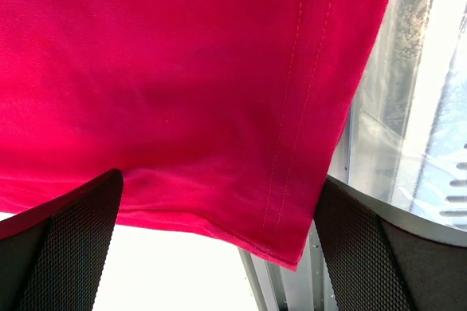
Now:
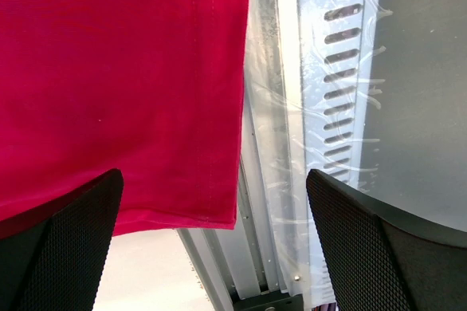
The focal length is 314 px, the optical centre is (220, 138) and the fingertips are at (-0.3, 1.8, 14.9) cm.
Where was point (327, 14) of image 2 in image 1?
out of view
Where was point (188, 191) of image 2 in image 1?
[251, 215]
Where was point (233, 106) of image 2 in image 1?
[331, 128]
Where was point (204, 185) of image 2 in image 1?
[271, 211]
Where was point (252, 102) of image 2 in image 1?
[354, 134]
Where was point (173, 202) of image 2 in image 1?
[231, 219]
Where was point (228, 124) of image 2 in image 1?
[318, 146]
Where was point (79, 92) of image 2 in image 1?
[144, 86]
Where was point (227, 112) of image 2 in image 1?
[320, 134]
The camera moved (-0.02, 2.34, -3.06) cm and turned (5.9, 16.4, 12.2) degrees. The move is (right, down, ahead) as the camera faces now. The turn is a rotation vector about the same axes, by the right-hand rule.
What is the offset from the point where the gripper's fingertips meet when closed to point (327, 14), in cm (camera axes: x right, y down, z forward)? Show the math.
Match in image 1: out of view, so can't triangulate
Estimated depth ~ 14.2 cm
Right of the camera = (x - centre x) * depth / focal length = (327 - 220) * 14.2 / 314 = 4.8 cm
Down from the camera = (y - centre y) * depth / focal length = (14 - 138) * 14.2 / 314 = -5.6 cm
Offset = (right, down, depth) - fingertips = (4.8, -5.6, 14.2) - (-0.3, 1.8, 14.9) = (5.1, -7.4, -0.7) cm
Would closing now pinch that exact spot? no
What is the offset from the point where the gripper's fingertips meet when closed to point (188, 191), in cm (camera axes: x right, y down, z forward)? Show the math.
Match in image 1: (251, 215)
Lens distortion: small
With the camera's turn undone = (251, 215) rotated by (-5.9, -16.4, -12.2) degrees = (180, 252)
Parallax in y = 252 - 191 = 61 px
Pixels from centre = 252 - 138 = 114 px
Depth = (focal length * move down - pixels from centre * move ahead) / parallax = (314 * 2.34 - 114 * (-3.06)) / 61 = (734.76 - (-348.84)) / 61 = 1083.6 / 61 = 17.8 cm
Right of the camera = (x - centre x) * depth / focal length = (188 - 220) * 17.8 / 314 = -1.8 cm
Down from the camera = (y - centre y) * depth / focal length = (191 - 138) * 17.8 / 314 = 3.0 cm
Offset = (right, down, depth) - fingertips = (-1.8, 3.0, 17.8) - (-0.3, 1.8, 14.9) = (-1.5, 1.2, 2.9) cm
Would closing now pinch that exact spot? no
